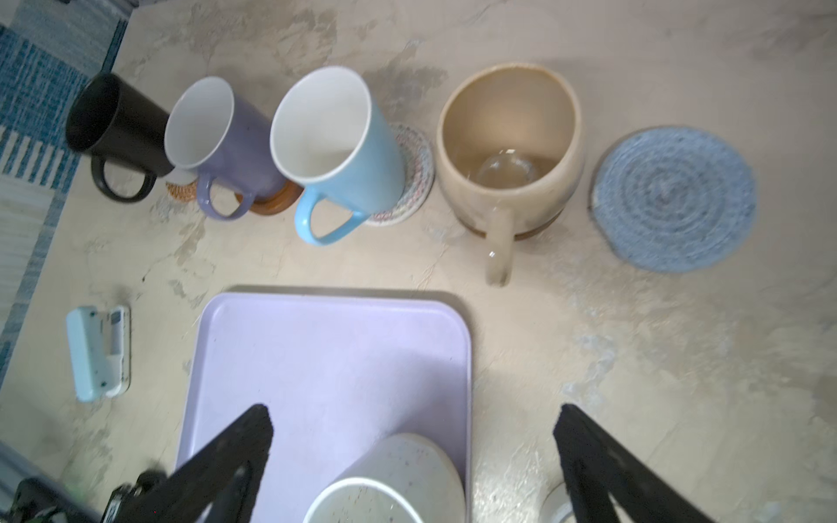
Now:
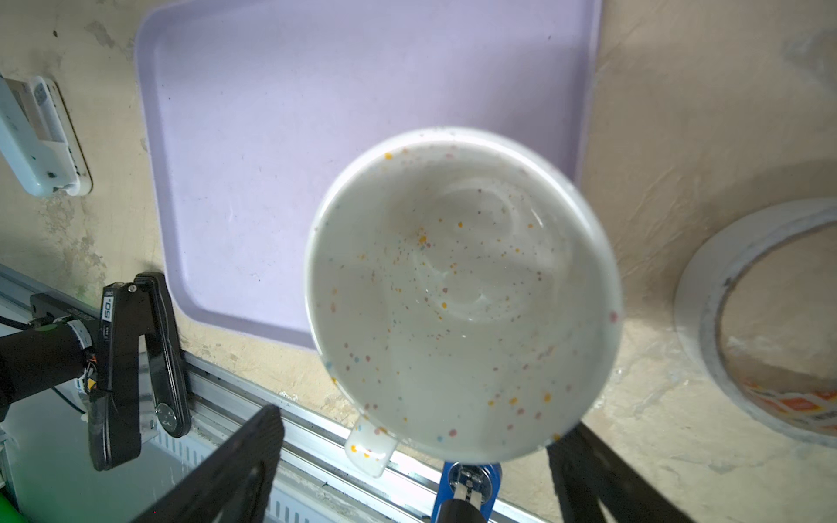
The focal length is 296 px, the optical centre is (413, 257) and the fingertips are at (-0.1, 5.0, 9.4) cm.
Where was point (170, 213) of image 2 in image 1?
[191, 423]
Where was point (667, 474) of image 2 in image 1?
out of view
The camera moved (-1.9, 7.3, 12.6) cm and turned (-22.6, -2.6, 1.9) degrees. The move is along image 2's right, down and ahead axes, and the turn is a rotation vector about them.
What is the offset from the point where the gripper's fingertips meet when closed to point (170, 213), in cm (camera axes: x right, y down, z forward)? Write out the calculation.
In image 1: (191, 423)
Lens distortion: small, but non-square pixels can throw off triangulation
Depth ≈ 24.9 cm
Right of the camera ≈ -20.5 cm
Down from the camera ≈ -3.5 cm
Offset = (right, down, depth) - fingertips = (-20.5, -3.5, 24.9) - (-0.1, 5.0, 9.4) = (-20.4, -8.5, 15.5) cm
If I closed now, would that point be between the fingertips? no
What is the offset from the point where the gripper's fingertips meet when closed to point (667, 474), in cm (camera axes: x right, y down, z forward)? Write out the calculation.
In image 1: out of view, so can't triangulate
Depth ≈ 15.7 cm
Right of the camera ≈ 13.6 cm
Down from the camera ≈ 10.9 cm
Offset = (right, down, depth) - fingertips = (13.6, 10.9, 15.7) - (-0.1, 5.0, 9.4) = (13.7, 5.9, 6.3) cm
If I closed now, would that point be between the fingertips? no
